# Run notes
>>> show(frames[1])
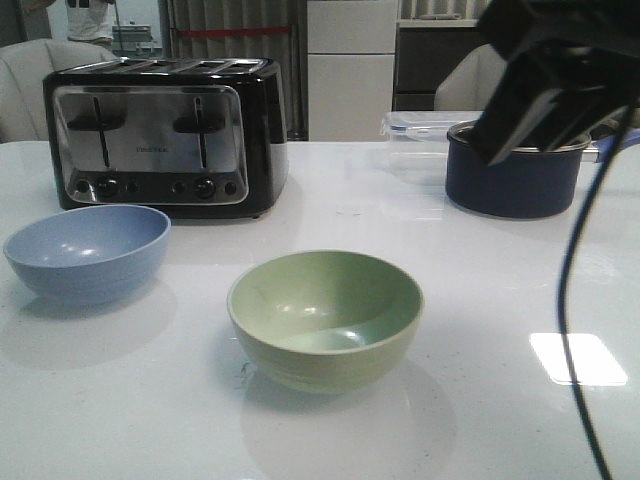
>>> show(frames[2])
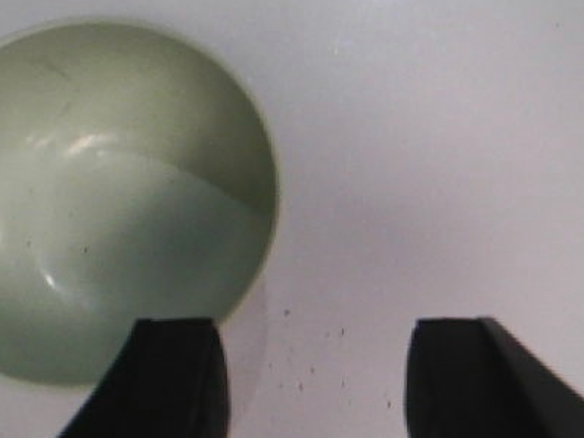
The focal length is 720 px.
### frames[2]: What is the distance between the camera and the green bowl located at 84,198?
11.5 inches

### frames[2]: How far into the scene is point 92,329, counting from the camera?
10.9 inches

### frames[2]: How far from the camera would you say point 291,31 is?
12.7 inches

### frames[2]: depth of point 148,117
11.4 inches

